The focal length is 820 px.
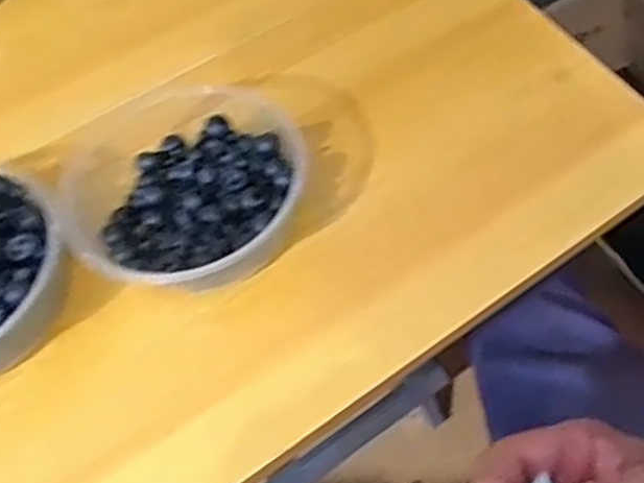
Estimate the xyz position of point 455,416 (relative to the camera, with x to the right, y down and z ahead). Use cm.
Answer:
(15.6, 19.6, 92.8)

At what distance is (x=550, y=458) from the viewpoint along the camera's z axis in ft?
1.015

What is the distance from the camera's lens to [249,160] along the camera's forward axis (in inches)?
20.80

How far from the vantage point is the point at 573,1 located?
0.995 m

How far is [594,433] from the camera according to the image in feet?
1.069

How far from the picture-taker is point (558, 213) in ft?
1.852

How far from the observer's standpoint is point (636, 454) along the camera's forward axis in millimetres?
315

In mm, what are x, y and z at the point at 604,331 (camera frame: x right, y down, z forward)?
(217, 69, 603)

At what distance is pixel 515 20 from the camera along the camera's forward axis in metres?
0.570

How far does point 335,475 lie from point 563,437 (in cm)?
60.5

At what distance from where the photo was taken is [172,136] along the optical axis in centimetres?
55.4

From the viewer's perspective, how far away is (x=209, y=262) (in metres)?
0.490

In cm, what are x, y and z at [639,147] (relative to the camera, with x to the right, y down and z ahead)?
(21.6, -6.3, 52.4)
